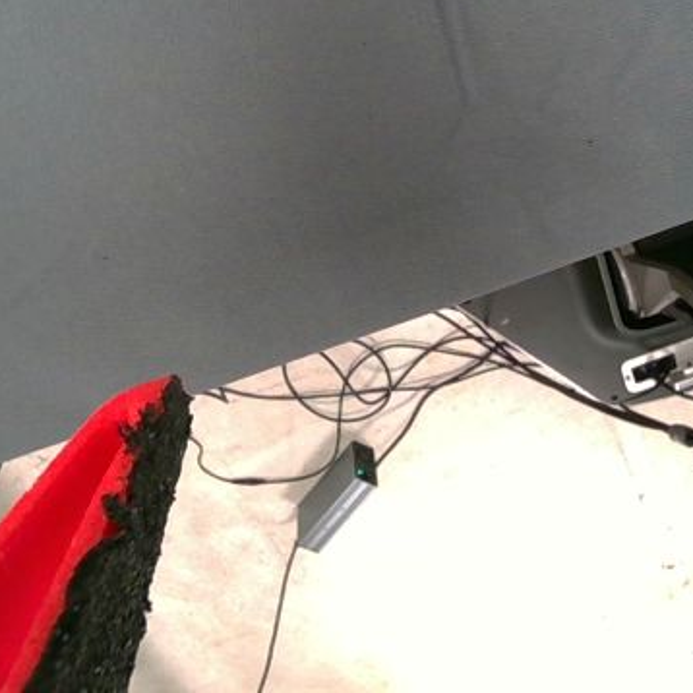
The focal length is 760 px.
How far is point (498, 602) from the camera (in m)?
1.46
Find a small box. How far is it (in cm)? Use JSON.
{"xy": [335, 490], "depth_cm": 125.8}
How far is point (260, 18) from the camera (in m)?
0.21
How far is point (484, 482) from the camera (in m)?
1.32
